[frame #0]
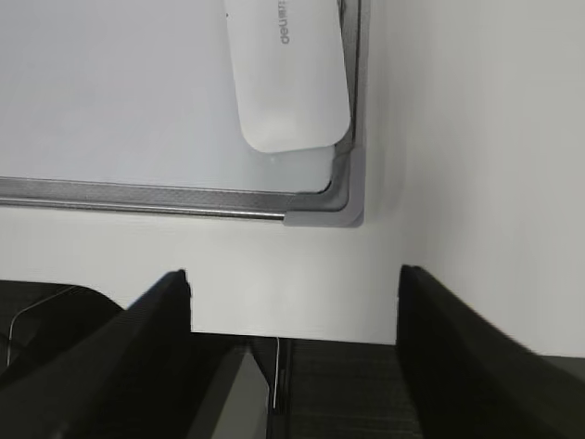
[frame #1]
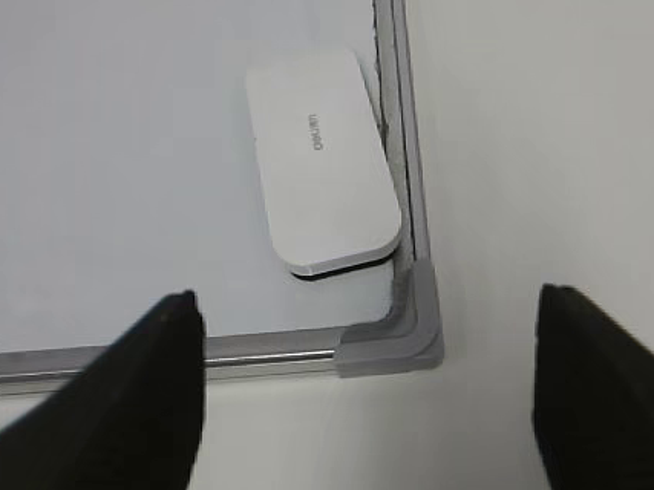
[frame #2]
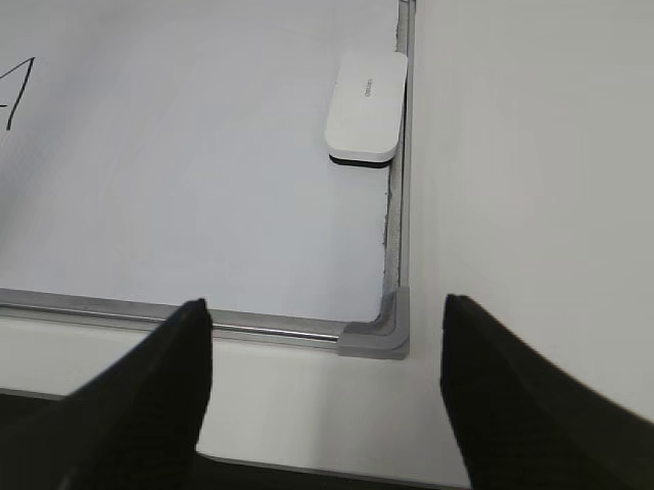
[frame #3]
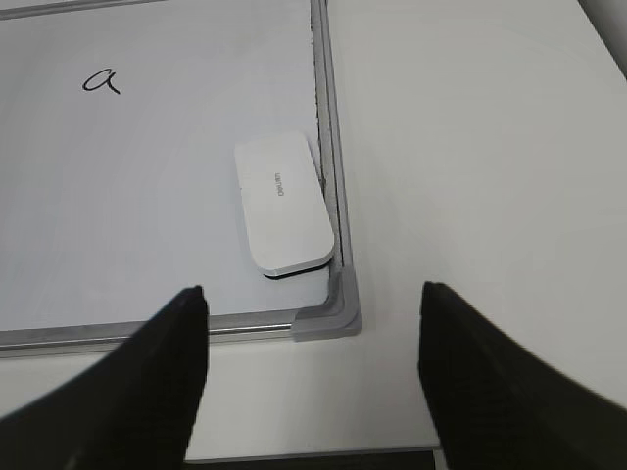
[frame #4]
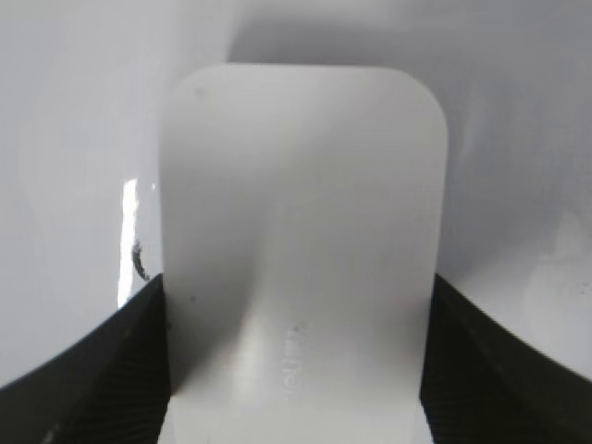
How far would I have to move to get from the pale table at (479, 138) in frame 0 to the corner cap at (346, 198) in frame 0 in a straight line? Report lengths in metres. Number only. 0.092
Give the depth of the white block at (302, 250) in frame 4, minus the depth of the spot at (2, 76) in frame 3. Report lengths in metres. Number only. -0.440
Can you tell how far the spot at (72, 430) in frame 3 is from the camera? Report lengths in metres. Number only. 0.063
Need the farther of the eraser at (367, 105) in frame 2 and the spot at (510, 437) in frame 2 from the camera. eraser at (367, 105) in frame 2
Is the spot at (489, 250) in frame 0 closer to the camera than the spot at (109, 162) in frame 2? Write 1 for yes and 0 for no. 1
